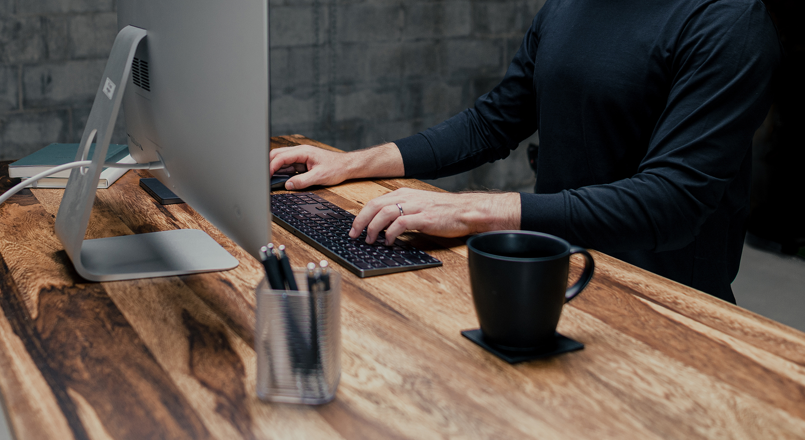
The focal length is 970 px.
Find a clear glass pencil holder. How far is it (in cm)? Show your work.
Location: (298, 342)
Edge pixels: (295, 401), (303, 270)
Span in pixels = sqrt((303 - 295)^2 + (401 - 270)^2) = 131 px
True span: about 10.4 cm
Depth = focal length * true span / span in pixels = 970 * 10.4 / 131 = 77.0 cm
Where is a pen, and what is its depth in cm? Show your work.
Location: (314, 314)
Edge pixels: (312, 262), (319, 389)
Span in pixels = sqrt((319 - 312)^2 + (389 - 262)^2) = 127 px
True span: about 9.9 cm
Depth = focal length * true span / span in pixels = 970 * 9.9 / 127 = 75.6 cm
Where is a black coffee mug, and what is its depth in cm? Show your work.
Location: (522, 286)
Edge pixels: (510, 348), (531, 232)
Span in pixels = sqrt((531 - 510)^2 + (348 - 232)^2) = 118 px
True span: about 9.9 cm
Depth = focal length * true span / span in pixels = 970 * 9.9 / 118 = 81.4 cm
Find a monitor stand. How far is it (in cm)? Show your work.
Location: (84, 187)
Edge pixels: (118, 33), (142, 277)
Span in pixels = sqrt((142 - 118)^2 + (277 - 33)^2) = 245 px
True span: about 25.8 cm
Depth = focal length * true span / span in pixels = 970 * 25.8 / 245 = 102.1 cm
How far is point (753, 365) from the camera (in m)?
0.817
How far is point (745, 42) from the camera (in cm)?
113.4
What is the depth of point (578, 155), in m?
1.397
